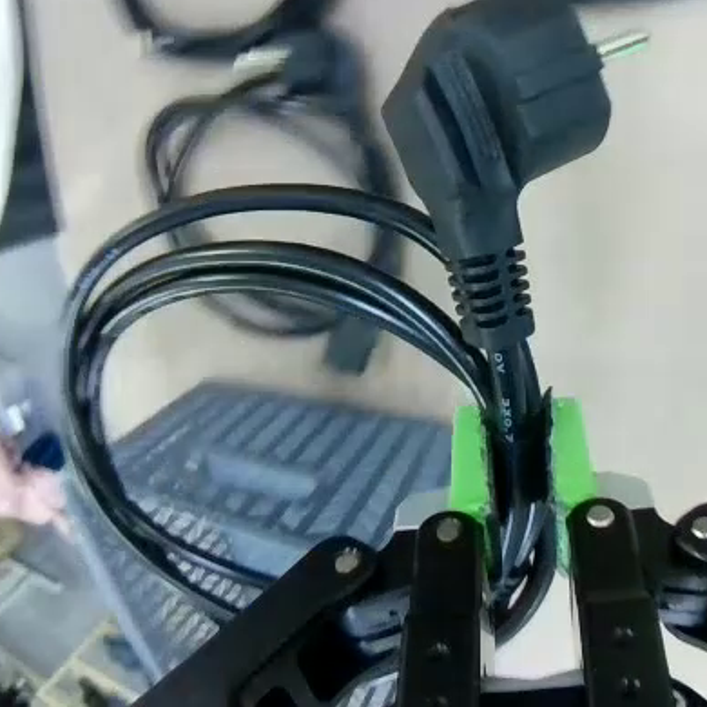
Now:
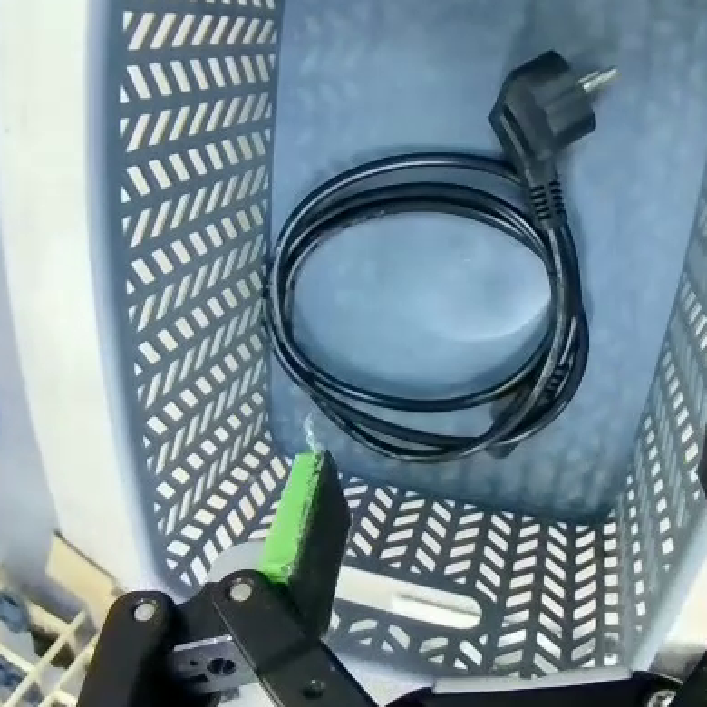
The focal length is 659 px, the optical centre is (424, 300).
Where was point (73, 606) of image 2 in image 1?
hidden
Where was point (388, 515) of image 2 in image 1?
hidden
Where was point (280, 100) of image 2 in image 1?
hidden
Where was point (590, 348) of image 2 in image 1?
hidden
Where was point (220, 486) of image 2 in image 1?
hidden
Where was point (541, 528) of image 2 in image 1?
hidden
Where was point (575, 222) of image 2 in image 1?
hidden
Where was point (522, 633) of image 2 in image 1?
out of view
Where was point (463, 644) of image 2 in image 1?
out of view
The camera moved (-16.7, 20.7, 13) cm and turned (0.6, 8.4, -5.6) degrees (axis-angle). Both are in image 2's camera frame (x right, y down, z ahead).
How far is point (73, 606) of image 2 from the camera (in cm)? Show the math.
In image 1: hidden, so can't triangulate
Estimated depth ~ 219.9 cm
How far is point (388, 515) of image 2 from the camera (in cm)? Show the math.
In image 1: hidden, so can't triangulate
Estimated depth ~ 34.6 cm
